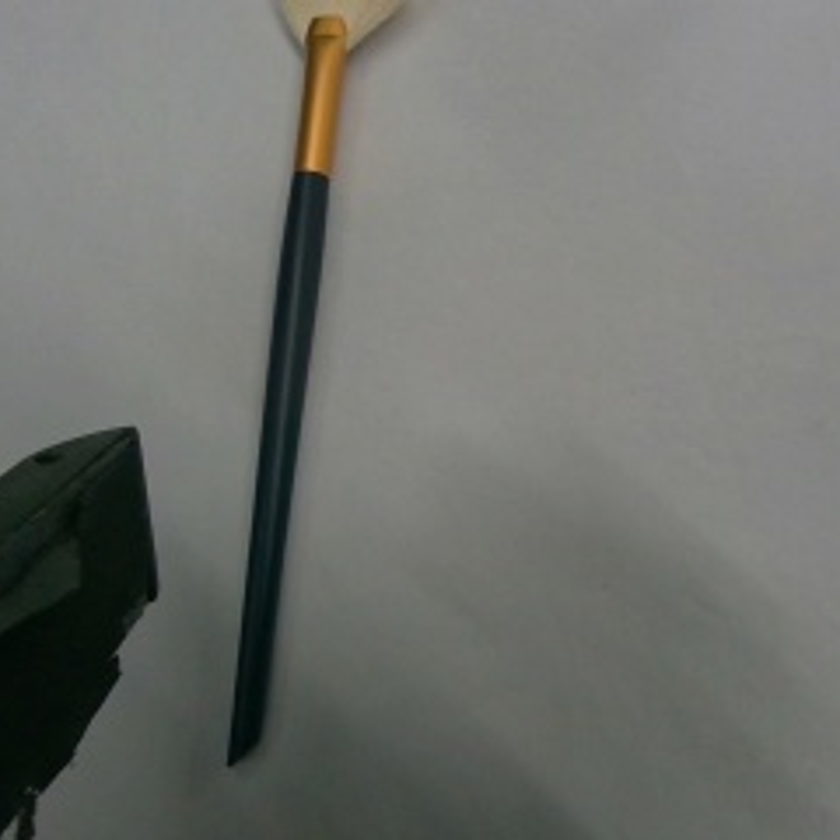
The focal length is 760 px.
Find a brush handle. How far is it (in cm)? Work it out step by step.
Location: (295, 306)
Endpoints: (239, 758), (312, 172)
Size in pixels = √((312 - 239)² + (758 - 172)²) = 591 px
Real size ≈ 10.9 cm
Depth = focal length · real size / size in pixels = 760 · 10.9 / 591 = 14.0 cm
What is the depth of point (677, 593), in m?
0.138
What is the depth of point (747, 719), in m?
0.134
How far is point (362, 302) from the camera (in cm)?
14.9
